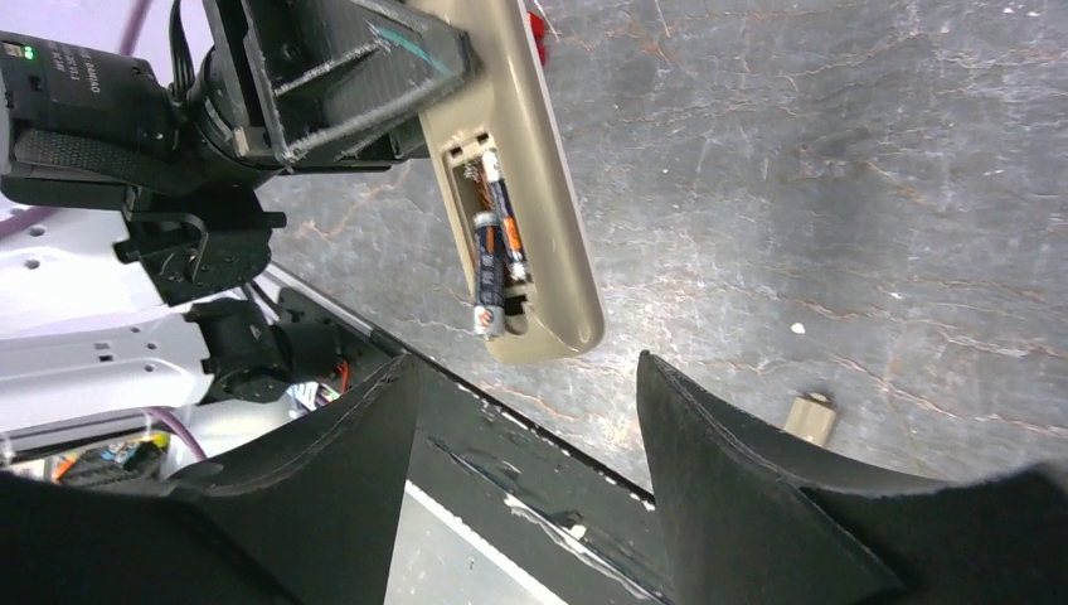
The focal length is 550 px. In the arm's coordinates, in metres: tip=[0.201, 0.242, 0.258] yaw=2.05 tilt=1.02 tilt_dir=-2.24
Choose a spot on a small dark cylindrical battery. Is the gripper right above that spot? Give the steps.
Small dark cylindrical battery: pixel (488, 223)
Where the gripper would land: (585, 356)
Offset right in the picture ≈ -0.028 m
Offset up in the picture ≈ 0.044 m
Picture right, in the arm's axes = (cos(yaw), sin(yaw)) = (cos(2.05), sin(2.05)) = (-0.461, 0.887)
Picture up, in the arm's axes = (-sin(yaw), cos(yaw)) = (-0.887, -0.461)
Move = offset right × picture right + offset up × picture up = -0.028 × (-0.461, 0.887) + 0.044 × (-0.887, -0.461) = (-0.026, -0.045) m
New position = tip + move = (0.201, 0.242) + (-0.026, -0.045) = (0.175, 0.197) m
Length of the move = √((-0.026)² + (-0.045)²) = 0.052 m
Lined up (within 0.02 m)? 0.052 ≥ 0.02, so no
